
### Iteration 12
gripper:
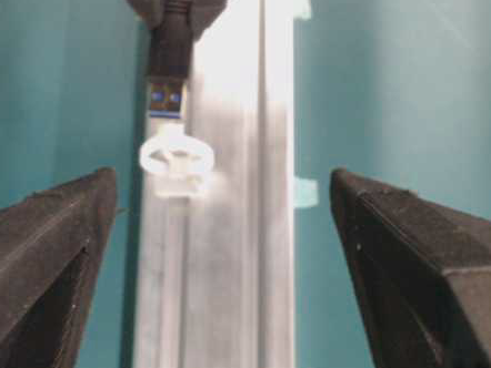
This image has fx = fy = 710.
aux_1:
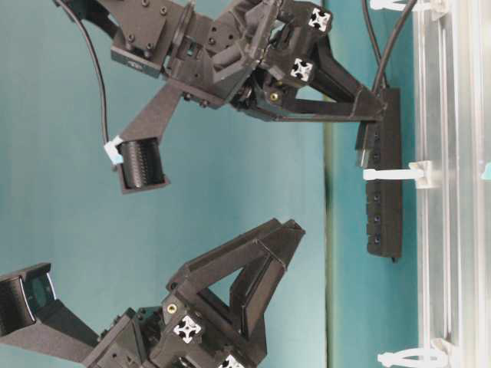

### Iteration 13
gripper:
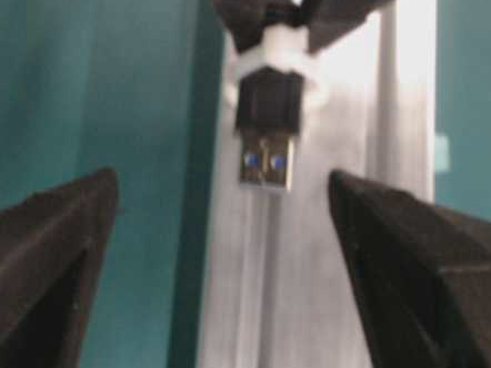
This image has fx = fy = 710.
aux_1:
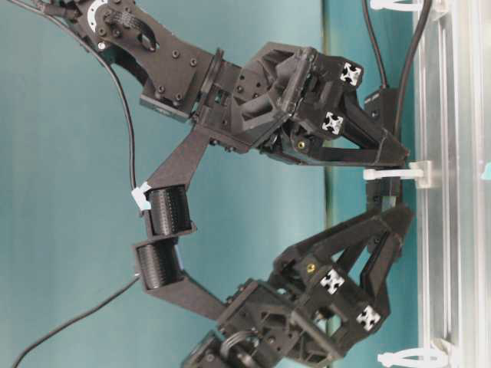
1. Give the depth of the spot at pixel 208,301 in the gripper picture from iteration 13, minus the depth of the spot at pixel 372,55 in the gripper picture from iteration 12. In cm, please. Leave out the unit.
-13.3
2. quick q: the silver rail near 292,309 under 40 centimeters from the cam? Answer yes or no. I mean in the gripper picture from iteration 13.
yes
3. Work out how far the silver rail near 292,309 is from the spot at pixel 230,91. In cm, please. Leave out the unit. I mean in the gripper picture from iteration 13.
6.1
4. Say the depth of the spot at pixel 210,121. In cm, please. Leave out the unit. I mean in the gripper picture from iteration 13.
21.8
